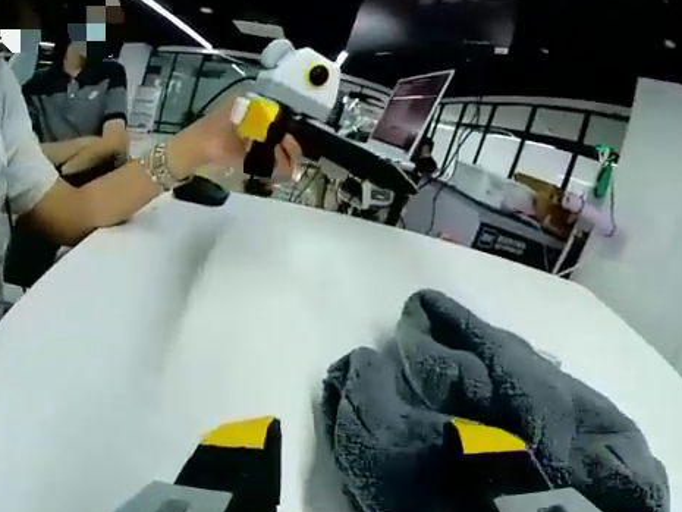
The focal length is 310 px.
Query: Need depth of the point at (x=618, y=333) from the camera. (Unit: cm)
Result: approximately 48.3cm
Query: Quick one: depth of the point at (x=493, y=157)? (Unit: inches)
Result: approximately 164.7in
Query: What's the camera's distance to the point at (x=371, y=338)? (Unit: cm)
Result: approximately 26.3cm
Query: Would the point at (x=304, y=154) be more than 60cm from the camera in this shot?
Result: no
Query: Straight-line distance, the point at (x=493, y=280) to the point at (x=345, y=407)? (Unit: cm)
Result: approximately 47.1cm
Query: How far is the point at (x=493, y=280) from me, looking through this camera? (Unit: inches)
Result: approximately 20.2in
